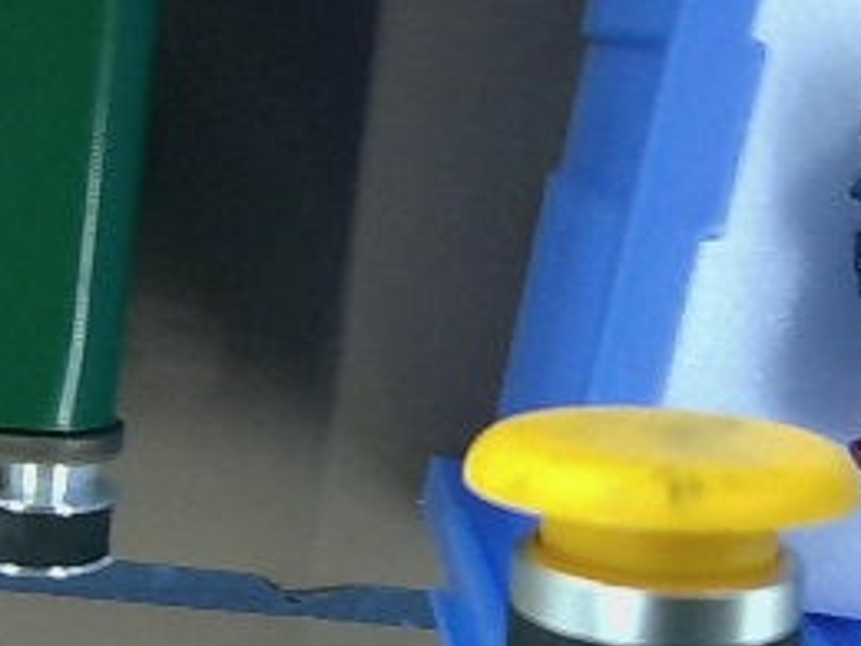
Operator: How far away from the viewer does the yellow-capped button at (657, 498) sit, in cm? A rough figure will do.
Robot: 15 cm
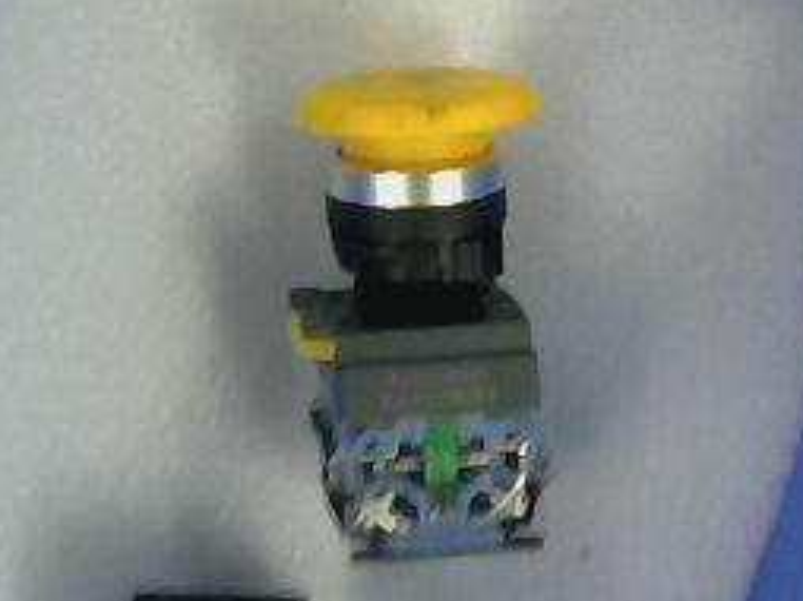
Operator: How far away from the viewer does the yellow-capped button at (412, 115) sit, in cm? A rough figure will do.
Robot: 23 cm
